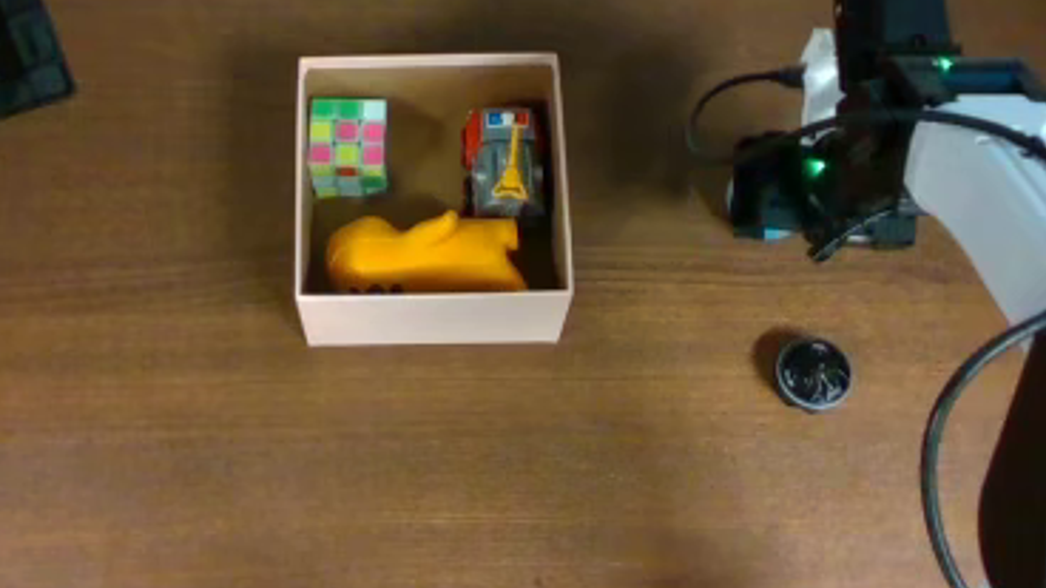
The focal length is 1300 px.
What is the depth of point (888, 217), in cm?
83.6
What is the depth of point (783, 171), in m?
0.84
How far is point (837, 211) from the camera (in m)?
0.80
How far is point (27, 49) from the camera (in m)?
0.65
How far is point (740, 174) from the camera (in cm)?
85.6
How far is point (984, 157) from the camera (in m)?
0.60
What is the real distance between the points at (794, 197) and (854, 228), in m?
0.04
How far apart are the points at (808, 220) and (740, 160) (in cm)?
6.1
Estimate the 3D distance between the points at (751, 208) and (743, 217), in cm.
0.8
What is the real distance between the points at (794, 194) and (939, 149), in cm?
20.4
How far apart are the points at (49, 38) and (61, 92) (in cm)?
2.7
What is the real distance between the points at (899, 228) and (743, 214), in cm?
9.8
